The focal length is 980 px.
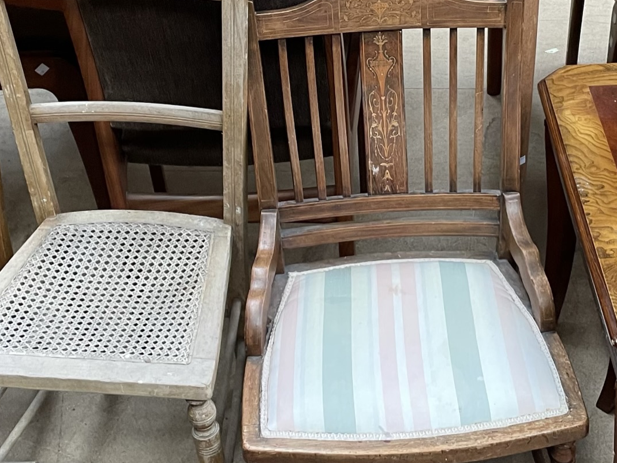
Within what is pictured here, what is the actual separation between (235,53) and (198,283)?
410 mm

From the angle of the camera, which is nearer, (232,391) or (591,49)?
(232,391)

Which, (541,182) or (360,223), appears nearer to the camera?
(360,223)

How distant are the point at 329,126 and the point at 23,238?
1090mm

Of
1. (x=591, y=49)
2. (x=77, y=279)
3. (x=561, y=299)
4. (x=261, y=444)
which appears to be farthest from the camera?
(x=591, y=49)

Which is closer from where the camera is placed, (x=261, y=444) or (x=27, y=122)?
(x=261, y=444)

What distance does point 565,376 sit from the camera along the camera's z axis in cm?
158

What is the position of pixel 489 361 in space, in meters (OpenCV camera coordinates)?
(0.30, 0.22, 1.62)

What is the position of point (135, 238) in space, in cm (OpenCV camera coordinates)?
(-33, 1, 190)

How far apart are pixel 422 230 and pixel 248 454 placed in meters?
0.57

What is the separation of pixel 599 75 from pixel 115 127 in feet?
3.24

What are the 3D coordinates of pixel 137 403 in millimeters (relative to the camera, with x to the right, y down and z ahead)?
(-395, 398, 2289)

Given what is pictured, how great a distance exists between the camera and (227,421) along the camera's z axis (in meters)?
2.03

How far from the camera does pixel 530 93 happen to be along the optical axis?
1.71 meters

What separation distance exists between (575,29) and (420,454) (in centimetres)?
187

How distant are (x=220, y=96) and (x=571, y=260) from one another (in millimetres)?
861

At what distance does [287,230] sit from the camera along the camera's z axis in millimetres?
1872

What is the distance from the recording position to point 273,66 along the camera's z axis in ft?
6.48

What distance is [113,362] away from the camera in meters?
1.62

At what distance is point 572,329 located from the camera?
2371 millimetres

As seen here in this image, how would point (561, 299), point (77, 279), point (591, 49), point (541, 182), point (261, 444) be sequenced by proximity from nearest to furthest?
point (261, 444), point (77, 279), point (561, 299), point (541, 182), point (591, 49)

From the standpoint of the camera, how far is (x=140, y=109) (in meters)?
1.81

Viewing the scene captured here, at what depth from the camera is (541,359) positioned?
1611 millimetres
